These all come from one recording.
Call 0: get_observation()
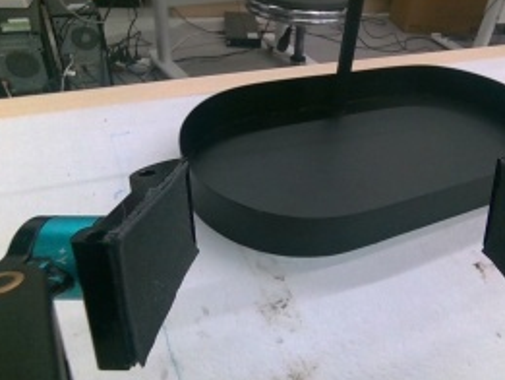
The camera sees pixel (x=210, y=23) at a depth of 97.3 inches.
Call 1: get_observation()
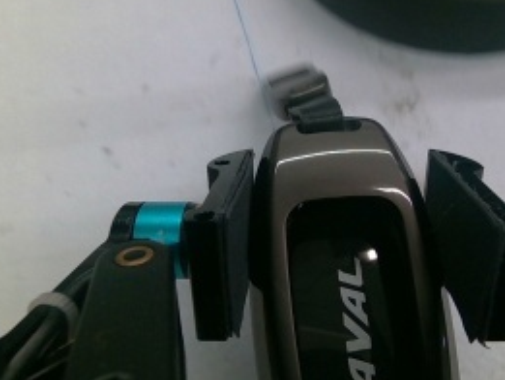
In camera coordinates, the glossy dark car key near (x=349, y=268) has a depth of 3.5 inches.
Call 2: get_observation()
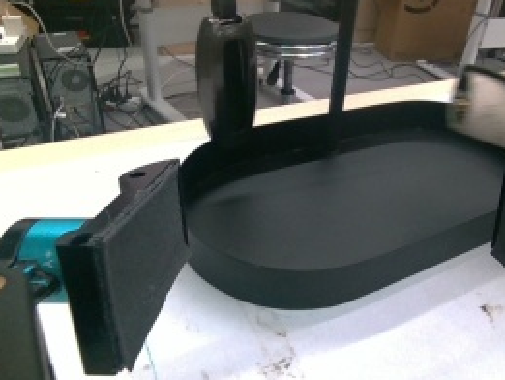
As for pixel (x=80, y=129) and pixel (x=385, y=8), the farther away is pixel (x=385, y=8).
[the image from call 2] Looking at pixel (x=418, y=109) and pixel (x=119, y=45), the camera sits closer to pixel (x=418, y=109).
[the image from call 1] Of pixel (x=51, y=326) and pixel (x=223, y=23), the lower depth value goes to pixel (x=51, y=326).
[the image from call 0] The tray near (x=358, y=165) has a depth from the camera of 11.9 inches.
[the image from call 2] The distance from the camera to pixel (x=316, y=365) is 7.8 inches.
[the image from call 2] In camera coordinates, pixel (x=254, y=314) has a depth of 8.8 inches.
